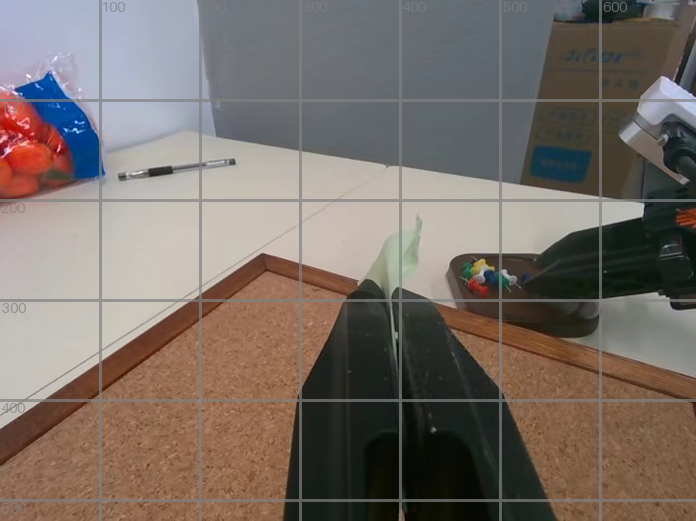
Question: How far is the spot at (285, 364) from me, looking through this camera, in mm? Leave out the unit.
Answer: 234

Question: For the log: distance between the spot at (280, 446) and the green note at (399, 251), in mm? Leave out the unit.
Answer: 128

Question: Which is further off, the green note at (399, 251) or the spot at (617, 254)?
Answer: spot at (617, 254)

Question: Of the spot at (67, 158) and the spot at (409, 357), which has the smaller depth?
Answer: spot at (409, 357)

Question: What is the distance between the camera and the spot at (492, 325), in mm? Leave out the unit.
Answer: 258

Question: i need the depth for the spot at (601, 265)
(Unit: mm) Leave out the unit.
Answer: 240

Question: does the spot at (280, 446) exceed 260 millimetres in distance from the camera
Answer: no

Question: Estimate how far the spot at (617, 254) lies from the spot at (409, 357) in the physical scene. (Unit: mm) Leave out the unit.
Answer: 223

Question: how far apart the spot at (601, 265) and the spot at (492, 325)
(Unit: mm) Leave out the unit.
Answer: 70

